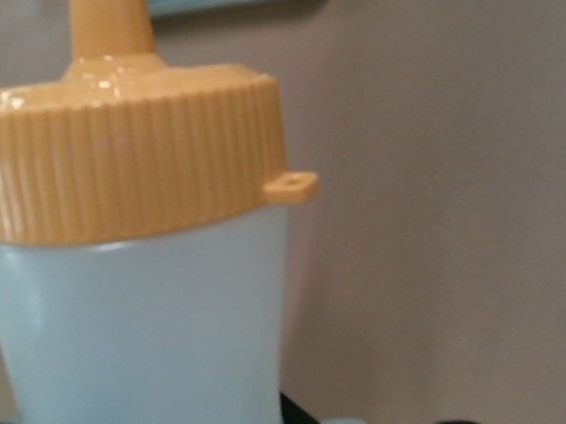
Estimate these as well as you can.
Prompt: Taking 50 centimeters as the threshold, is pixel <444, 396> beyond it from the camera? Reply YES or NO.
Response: NO

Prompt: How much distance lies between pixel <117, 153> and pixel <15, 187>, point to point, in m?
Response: 0.015 meters

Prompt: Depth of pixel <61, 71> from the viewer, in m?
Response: 0.445 meters

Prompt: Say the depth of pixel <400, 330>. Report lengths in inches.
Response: 10.1 inches

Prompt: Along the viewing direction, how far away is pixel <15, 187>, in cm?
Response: 7.3 centimeters

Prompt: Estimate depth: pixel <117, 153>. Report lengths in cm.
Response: 7.2 centimeters

